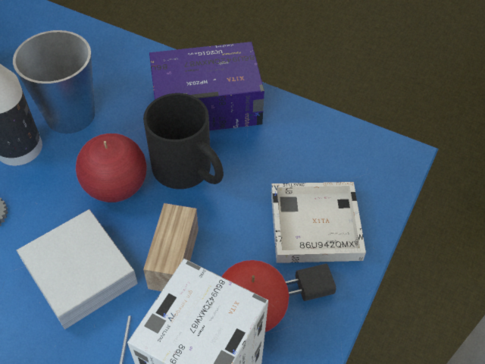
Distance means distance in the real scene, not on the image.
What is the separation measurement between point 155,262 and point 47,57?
313 millimetres

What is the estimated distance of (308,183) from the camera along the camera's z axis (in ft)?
2.419

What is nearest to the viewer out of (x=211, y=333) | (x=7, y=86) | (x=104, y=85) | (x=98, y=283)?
(x=211, y=333)

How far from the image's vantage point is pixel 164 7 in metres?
1.880

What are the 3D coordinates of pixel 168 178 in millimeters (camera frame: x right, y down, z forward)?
(-87, -4, 737)

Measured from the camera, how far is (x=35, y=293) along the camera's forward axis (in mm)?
670

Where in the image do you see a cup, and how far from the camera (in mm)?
[57,63], 791 mm

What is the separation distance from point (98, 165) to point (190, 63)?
19.0 centimetres

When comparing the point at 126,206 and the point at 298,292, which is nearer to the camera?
the point at 298,292

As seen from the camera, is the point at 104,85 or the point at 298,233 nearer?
the point at 298,233

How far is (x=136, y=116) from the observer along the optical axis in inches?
32.24

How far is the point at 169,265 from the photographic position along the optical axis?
25.26 inches

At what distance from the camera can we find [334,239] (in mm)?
710

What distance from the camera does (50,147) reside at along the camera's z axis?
0.786m

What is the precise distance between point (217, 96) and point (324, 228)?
0.203 meters

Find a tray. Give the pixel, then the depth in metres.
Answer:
(317, 222), 0.723 metres

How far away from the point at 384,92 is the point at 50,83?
115.5cm

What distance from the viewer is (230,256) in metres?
0.699

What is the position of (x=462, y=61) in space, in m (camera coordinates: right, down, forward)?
(0.618, -0.337, 1.761)
